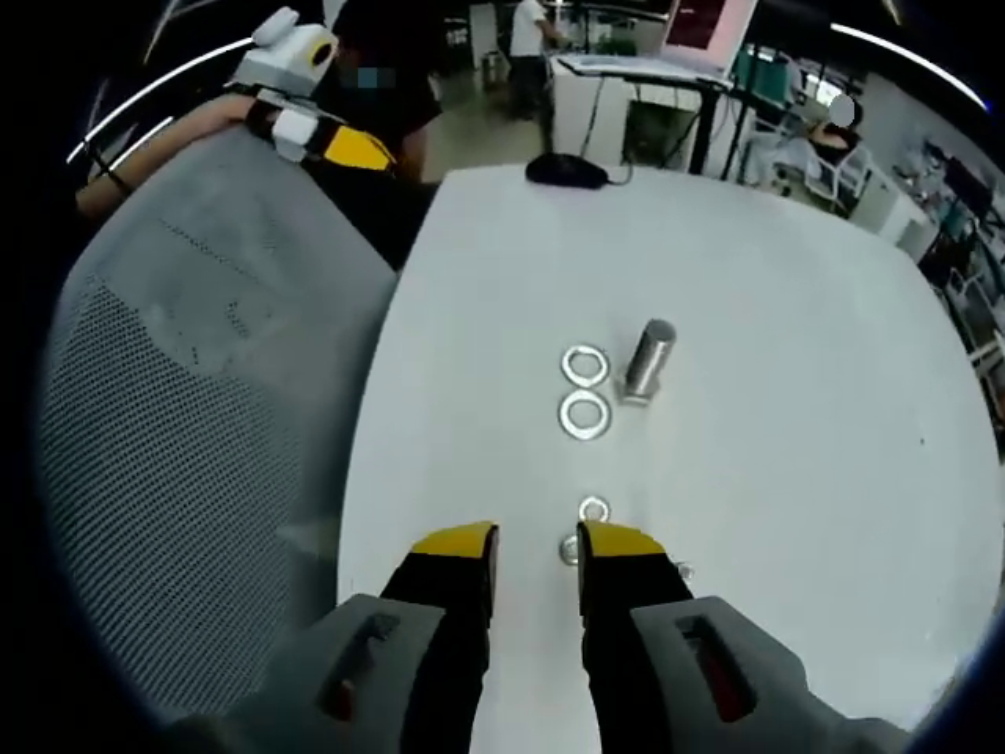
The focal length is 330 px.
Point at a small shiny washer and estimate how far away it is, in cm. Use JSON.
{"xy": [581, 380], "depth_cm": 23.5}
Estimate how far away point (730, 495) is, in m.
0.184
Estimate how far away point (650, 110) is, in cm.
145.7
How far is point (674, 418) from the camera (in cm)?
21.6
